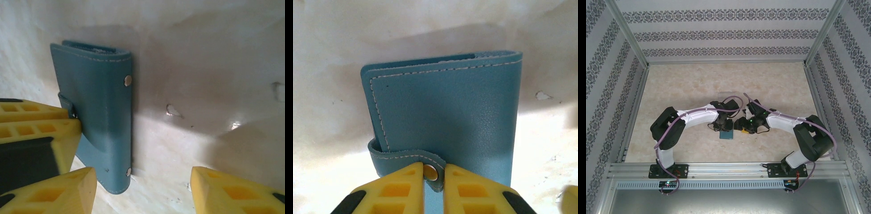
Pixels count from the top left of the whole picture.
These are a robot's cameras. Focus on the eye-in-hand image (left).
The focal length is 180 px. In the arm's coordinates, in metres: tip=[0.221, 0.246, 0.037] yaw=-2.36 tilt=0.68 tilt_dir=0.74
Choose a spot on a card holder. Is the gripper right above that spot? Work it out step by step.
Card holder: pixel (100, 111)
Going straight down, the gripper lands at: (170, 150)
Gap right in the picture ≈ -0.035 m
Gap up in the picture ≈ 0.026 m
Picture right, in the arm's axes = (cos(yaw), sin(yaw)) = (cos(-2.36), sin(-2.36)) = (-0.710, -0.704)
Picture up, in the arm's axes = (-sin(yaw), cos(yaw)) = (0.704, -0.710)
Move = gap right × picture right + gap up × picture up = -0.035 × (-0.710, -0.704) + 0.026 × (0.704, -0.710) = (0.043, 0.006) m
Target = tip + move = (0.221, 0.246) + (0.043, 0.006) = (0.264, 0.252) m
Length of the move = √(0.043² + 0.006²) = 0.043 m
Lined up (within 0.02 m)? 0.043 ≥ 0.02, so no
